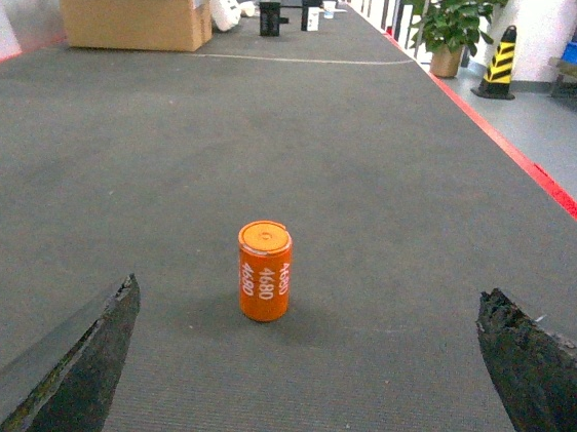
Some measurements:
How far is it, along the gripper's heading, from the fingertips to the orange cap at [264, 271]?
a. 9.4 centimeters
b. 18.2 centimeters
b
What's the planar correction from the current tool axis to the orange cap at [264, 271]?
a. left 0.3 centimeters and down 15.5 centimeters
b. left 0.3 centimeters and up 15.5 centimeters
a
